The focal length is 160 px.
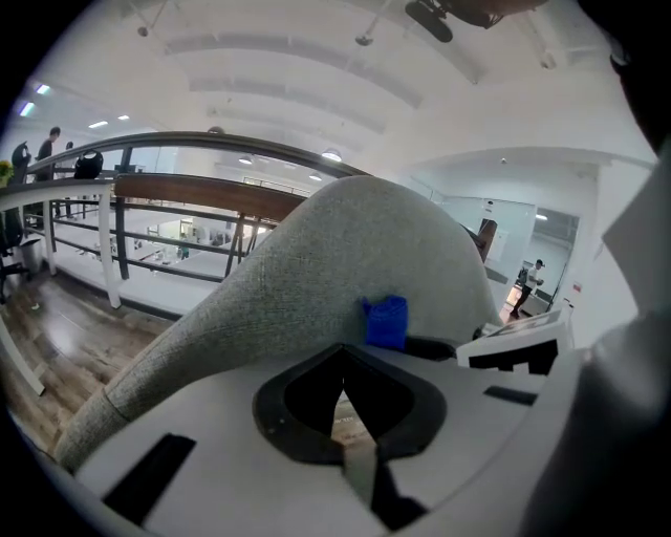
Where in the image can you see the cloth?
[387,322]

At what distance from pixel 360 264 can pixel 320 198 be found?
0.07 metres

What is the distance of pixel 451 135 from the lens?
1.74m

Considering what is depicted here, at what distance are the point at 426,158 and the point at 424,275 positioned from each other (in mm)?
3186

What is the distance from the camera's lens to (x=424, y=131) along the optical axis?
2286 mm

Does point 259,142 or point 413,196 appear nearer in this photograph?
point 413,196

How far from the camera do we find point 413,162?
2.58m

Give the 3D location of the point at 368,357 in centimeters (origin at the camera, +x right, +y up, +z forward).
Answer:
(1.8, -5.6, 9.0)

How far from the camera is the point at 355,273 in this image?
0.15 m

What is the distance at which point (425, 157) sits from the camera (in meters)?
2.31

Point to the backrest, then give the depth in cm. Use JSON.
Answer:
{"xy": [336, 253], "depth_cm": 14.1}

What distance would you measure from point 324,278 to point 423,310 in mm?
143

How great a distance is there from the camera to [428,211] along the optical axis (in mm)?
188

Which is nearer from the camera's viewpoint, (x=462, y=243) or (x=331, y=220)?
(x=331, y=220)

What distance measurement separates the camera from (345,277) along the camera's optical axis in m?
0.15

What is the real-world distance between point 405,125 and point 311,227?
4.47m

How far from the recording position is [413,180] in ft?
11.79

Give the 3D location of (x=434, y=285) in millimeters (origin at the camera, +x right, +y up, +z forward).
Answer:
(127, -25, 192)

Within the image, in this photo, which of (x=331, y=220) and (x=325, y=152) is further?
(x=325, y=152)
